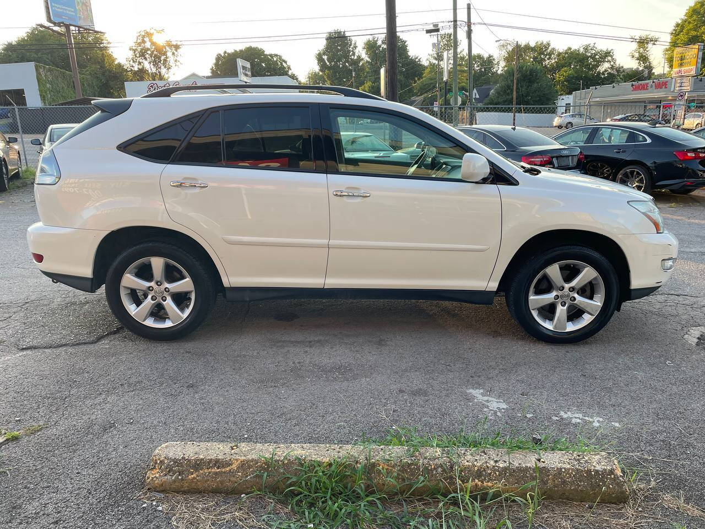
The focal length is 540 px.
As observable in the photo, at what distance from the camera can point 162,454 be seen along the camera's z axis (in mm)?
2428

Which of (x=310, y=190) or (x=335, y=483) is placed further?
(x=310, y=190)

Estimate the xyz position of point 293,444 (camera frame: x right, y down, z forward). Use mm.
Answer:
(-281, 863, 2600)

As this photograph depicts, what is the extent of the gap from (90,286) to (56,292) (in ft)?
5.27

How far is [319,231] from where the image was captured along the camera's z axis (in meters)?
3.90

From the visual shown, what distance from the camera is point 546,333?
4.09 metres

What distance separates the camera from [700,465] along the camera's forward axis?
8.73ft

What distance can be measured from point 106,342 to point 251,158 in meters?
1.81

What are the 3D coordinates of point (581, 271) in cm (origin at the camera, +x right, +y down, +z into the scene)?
(170, 5, 404)

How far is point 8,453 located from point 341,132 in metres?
2.85

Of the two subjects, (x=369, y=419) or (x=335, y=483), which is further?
(x=369, y=419)

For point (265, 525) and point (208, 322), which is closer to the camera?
point (265, 525)

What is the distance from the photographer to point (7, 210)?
10.7 metres

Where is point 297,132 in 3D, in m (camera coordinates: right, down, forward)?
(-0.40, -0.96, 3.96)

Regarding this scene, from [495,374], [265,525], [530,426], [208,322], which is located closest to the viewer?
[265,525]

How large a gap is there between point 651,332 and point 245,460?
3.57 metres

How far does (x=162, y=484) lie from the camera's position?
2.39 metres

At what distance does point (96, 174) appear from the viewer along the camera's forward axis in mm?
3852

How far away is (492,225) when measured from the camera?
3912mm

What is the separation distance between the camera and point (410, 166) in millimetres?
3961

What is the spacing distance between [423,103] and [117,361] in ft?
226

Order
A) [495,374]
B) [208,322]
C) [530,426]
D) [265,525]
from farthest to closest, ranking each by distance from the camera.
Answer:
[208,322] > [495,374] > [530,426] > [265,525]

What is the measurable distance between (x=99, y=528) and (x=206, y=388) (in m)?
1.26
